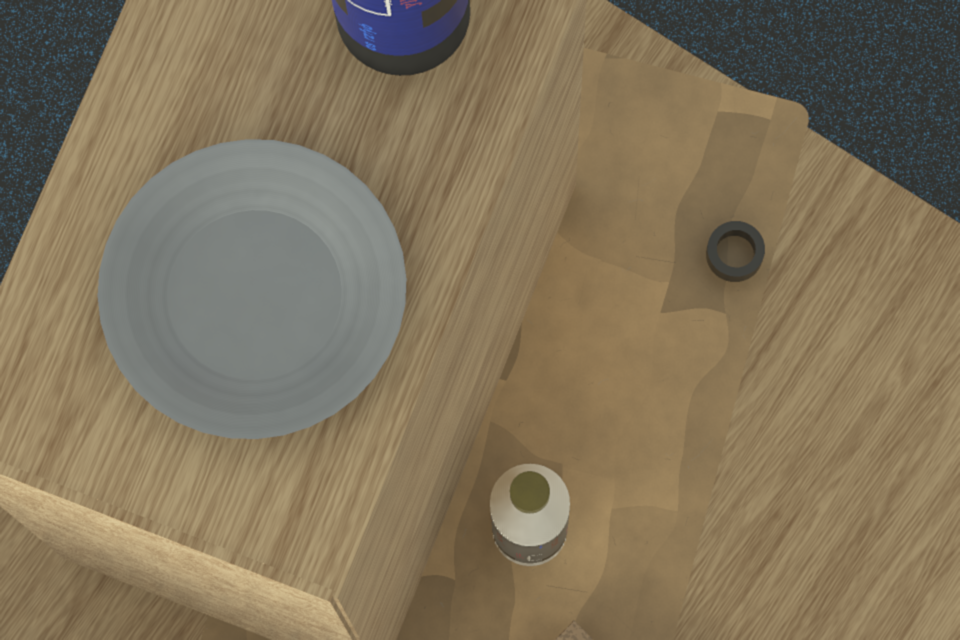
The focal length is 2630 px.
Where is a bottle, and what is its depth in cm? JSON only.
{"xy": [529, 514], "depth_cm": 197.0}
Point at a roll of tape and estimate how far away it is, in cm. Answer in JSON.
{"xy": [741, 232], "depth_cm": 216.8}
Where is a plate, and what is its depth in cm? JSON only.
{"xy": [252, 289], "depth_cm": 166.7}
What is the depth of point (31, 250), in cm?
168.0
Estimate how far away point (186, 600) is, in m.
2.057
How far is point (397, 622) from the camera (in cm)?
206.4
